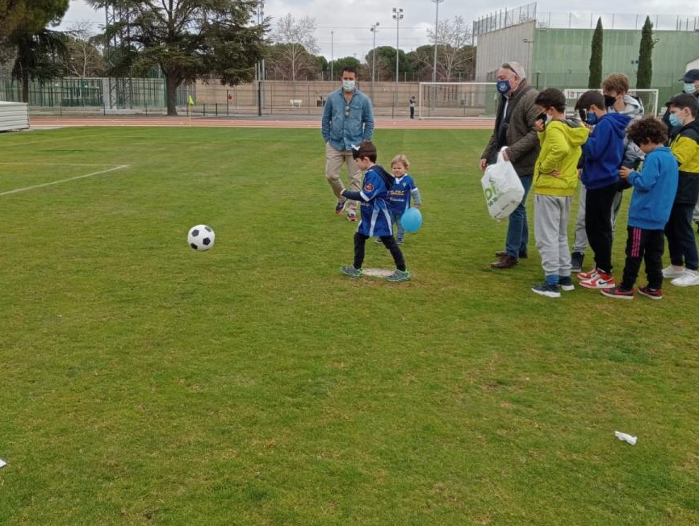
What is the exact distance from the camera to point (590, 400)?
4.10 m

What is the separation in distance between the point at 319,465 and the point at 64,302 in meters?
3.36

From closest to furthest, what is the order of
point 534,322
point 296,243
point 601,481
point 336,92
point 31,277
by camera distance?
point 601,481 < point 534,322 < point 31,277 < point 296,243 < point 336,92

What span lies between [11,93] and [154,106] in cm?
1046

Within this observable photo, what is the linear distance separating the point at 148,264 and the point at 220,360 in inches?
110

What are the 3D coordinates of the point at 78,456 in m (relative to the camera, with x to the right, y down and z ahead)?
(-1.32, 0.94, 3.38)

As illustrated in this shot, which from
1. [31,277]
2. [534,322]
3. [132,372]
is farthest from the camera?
[31,277]

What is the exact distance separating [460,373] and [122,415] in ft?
6.73

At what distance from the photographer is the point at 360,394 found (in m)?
4.08

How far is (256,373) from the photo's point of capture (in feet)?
14.3

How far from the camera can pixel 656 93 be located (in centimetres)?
4215

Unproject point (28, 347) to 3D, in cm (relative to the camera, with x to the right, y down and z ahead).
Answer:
(-222, 58, 477)

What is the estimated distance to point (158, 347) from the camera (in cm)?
479

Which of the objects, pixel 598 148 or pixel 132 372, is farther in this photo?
pixel 598 148

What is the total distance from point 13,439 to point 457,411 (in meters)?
2.34

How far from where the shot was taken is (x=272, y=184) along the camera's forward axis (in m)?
12.8

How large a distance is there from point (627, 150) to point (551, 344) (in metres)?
2.47

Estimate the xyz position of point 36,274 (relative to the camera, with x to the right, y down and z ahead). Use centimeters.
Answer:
(-300, 11, 658)

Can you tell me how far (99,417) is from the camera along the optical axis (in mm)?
3777

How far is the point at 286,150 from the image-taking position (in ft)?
65.9

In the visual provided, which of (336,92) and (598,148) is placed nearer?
(598,148)

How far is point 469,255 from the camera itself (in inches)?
301

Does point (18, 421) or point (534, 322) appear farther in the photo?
point (534, 322)
